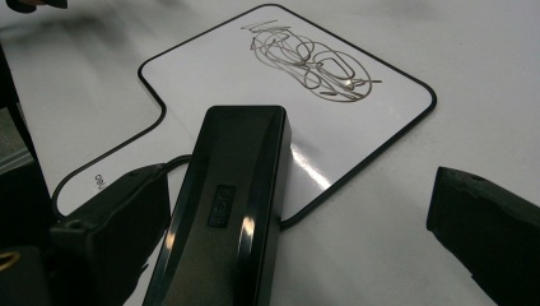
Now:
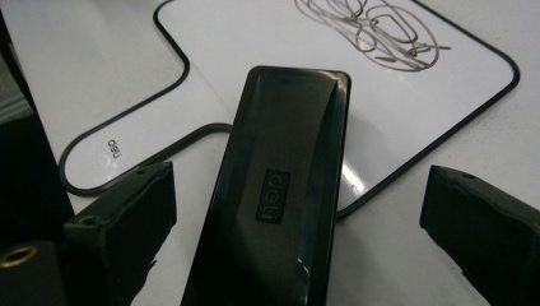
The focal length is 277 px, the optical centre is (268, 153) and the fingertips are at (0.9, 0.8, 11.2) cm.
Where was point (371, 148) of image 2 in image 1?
[314, 166]
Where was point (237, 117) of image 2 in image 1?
[196, 147]
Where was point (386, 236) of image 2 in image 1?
[328, 239]
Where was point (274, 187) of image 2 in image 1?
[222, 199]
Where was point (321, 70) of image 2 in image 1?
[262, 106]
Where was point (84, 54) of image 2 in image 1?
[79, 106]
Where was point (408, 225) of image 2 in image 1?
[347, 229]
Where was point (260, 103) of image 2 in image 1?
[214, 135]
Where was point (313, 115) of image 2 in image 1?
[255, 140]
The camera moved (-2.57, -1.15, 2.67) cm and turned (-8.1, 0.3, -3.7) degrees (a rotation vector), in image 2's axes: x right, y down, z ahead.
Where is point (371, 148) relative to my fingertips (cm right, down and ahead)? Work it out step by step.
Match in image 1: (314, 166)
Lens distortion: small
Corrected for the turn = (314, 166) rotated by (8.1, -0.3, 3.7) degrees = (313, 130)
Parallax in x = 313 - 371 = -58 px
Pixels from centre = 313 - 268 = 45 px
Depth = (focal length * move right - pixels from centre * move ahead) / parallax = (277 * (-2.57) - 45 * 2.67) / (-58) = (-711.89 - 120.15) / (-58) = -832.04 / (-58) = 14.3 cm
Right of the camera = (x - centre x) * depth / focal length = (371 - 268) * 14.3 / 277 = 5.3 cm
Down from the camera = (y - centre y) * depth / focal length = (148 - 153) * 14.3 / 277 = -0.3 cm
From the fingertips = (right, down, depth) - fingertips = (5.3, -0.3, 14.3) - (0.9, 0.8, 11.2) = (4.4, -1.1, 3.1) cm
Is that point where the fingertips would close? no
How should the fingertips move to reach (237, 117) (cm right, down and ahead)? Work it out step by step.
Match in image 1: (196, 147)
Lens distortion: small
Corrected for the turn = (196, 147) rotated by (8.1, -0.3, 3.7) degrees = (195, 103)
Parallax in x = 195 - 237 = -42 px
Pixels from centre = 195 - 268 = -73 px
Depth = (focal length * move right - pixels from centre * move ahead) / parallax = (277 * (-2.57) - (-73) * 2.67) / (-42) = (-711.89 - (-194.91)) / (-42) = -516.98 / (-42) = 12.3 cm
Right of the camera = (x - centre x) * depth / focal length = (237 - 268) * 12.3 / 277 = -1.4 cm
Down from the camera = (y - centre y) * depth / focal length = (117 - 153) * 12.3 / 277 = -1.6 cm
From the fingertips = (right, down, depth) - fingertips = (-1.4, -1.6, 12.3) - (0.9, 0.8, 11.2) = (-2.3, -2.4, 1.1) cm
Is that point where the fingertips would close? no
